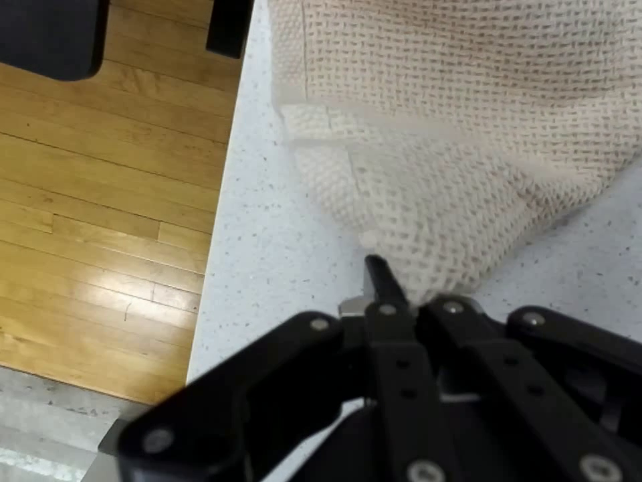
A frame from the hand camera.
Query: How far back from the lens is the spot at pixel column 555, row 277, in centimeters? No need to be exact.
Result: I'd say 26 centimeters.
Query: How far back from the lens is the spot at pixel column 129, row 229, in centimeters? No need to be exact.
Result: I'd say 123 centimeters.
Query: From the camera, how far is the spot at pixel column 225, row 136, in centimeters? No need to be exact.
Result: About 112 centimeters.
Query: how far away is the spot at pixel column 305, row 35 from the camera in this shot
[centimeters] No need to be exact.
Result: Looks like 22 centimeters.
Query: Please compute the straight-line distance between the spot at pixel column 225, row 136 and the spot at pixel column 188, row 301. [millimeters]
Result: Best guess: 461 millimeters.
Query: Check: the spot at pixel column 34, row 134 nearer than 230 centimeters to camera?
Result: yes
